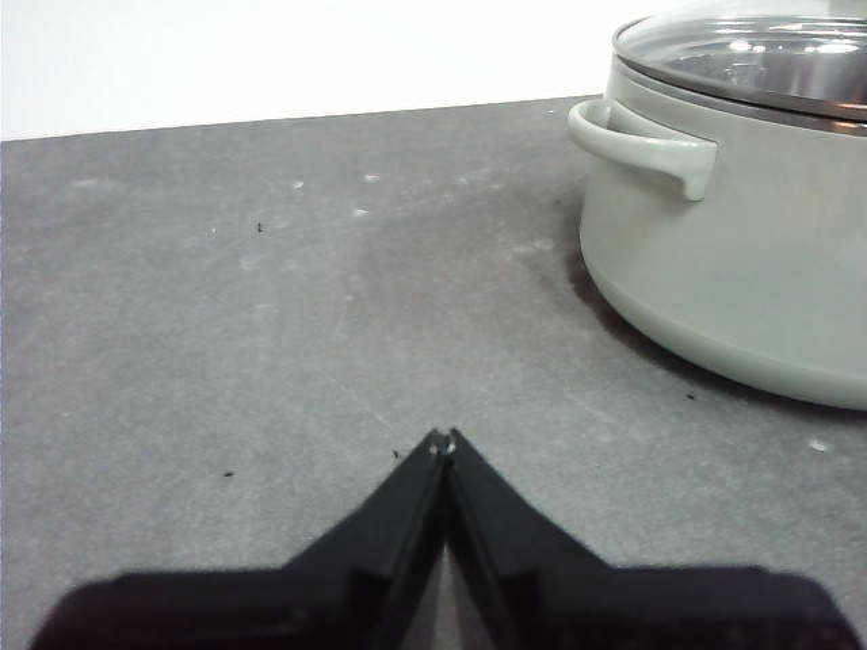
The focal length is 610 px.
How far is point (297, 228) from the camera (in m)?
0.46
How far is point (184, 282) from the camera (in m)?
0.40
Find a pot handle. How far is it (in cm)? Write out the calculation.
Position in the image: (679, 155)
Endpoints: (567, 115), (710, 174)
Apparent span = √((710 - 567)² + (174 - 115)²) = 155 px
Actual span ≈ 6.6 cm
Depth = focal length · actual span / apparent span = 610 · 6.6 / 155 = 26.0 cm
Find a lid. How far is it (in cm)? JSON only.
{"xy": [793, 54], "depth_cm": 38.0}
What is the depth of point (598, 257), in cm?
33.2
